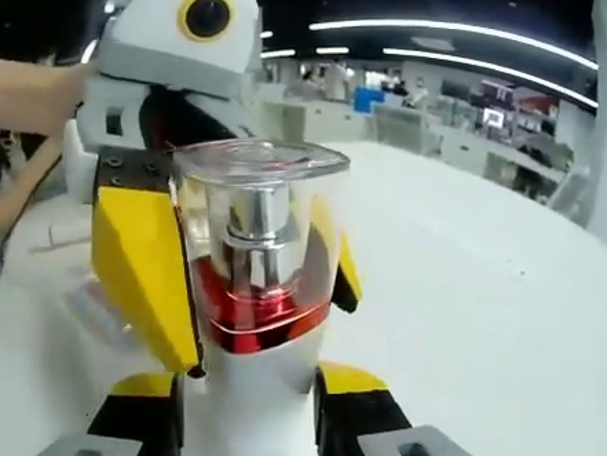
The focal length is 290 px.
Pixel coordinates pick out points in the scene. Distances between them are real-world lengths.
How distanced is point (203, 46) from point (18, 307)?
31.6 centimetres

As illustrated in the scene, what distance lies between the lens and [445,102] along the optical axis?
4.574m

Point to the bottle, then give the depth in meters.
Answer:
(256,273), 0.065 meters

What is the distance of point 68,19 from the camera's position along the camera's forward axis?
2.197m

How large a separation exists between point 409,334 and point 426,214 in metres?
0.311

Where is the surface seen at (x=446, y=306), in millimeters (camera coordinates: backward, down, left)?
(-278, 80, -156)

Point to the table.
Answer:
(503, 323)

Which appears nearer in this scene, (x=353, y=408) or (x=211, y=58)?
(x=353, y=408)

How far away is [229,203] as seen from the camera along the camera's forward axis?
0.195 ft

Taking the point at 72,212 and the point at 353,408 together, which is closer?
the point at 353,408

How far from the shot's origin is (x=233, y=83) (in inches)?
5.61

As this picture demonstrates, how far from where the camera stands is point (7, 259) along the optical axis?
0.833 feet

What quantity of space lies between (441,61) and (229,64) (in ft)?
19.025

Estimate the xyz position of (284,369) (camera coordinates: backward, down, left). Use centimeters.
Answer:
(-7.7, 4.1, 0.4)

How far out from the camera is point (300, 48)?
198.09 inches

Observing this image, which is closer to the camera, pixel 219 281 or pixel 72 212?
pixel 219 281

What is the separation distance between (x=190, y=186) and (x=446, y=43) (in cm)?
593.3

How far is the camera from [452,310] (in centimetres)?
27.3

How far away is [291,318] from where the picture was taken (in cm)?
7.3
